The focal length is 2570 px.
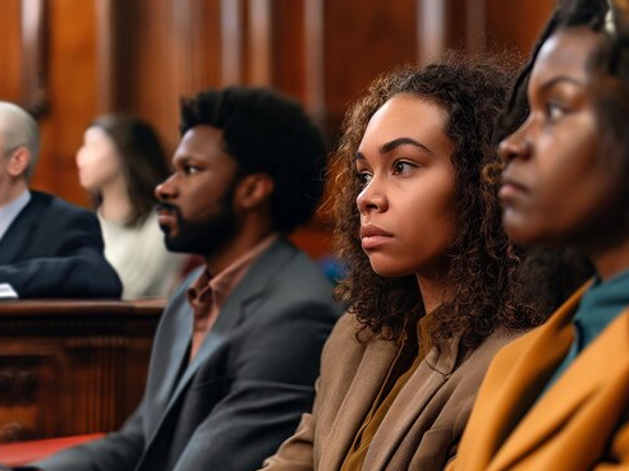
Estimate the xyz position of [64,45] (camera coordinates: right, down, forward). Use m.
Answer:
(-1.23, -0.94, 12.65)

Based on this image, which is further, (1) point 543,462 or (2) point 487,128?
(2) point 487,128

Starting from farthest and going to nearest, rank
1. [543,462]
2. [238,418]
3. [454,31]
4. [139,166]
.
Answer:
[454,31] > [139,166] > [238,418] > [543,462]

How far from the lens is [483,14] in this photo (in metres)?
11.9

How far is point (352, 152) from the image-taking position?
15.9 feet

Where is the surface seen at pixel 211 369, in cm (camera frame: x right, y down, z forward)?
(-24, 31, 591)

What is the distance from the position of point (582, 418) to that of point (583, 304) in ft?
0.99

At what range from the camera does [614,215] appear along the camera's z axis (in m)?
2.68

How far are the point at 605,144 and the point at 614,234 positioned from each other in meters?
0.18

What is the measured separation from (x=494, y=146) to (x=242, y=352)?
1.87 meters

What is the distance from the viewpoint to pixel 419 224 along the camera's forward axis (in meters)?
4.20

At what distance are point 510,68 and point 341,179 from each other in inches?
16.8

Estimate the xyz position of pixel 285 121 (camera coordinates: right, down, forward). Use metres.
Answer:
(-0.08, -0.30, 6.75)

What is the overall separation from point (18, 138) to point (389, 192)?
3331mm

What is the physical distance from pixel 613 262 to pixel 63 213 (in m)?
4.81

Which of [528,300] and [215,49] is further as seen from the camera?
[215,49]

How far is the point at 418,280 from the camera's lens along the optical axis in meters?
4.39

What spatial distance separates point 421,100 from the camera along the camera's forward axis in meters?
4.37

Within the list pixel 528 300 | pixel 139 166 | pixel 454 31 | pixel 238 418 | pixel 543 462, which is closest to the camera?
pixel 543 462

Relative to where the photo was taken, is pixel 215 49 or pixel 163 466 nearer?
pixel 163 466

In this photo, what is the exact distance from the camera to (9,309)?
6.97m

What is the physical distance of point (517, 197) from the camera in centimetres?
277

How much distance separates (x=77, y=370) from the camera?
719 centimetres
